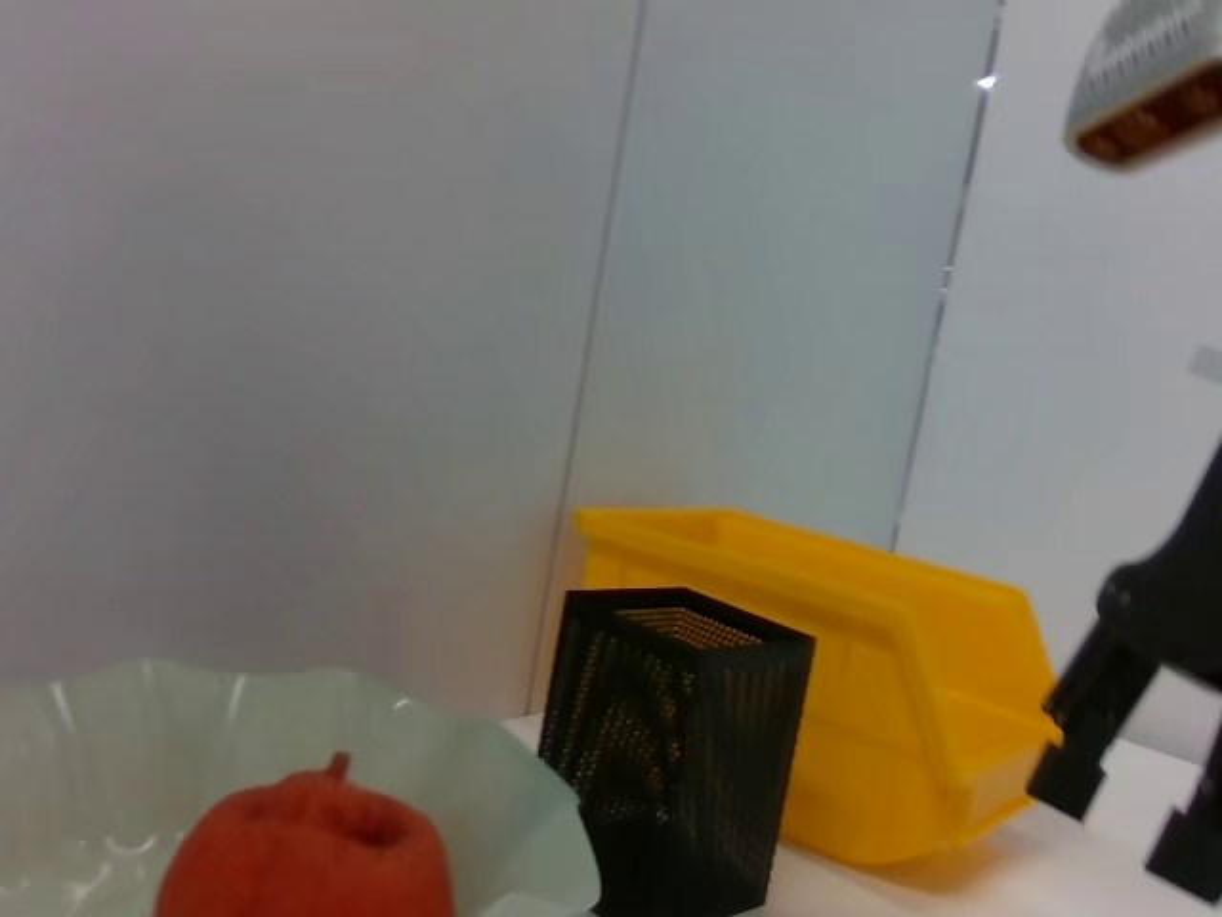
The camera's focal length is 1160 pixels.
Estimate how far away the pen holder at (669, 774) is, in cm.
44.3
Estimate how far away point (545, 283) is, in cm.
57.3
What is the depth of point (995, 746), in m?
0.566
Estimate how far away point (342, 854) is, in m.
0.327
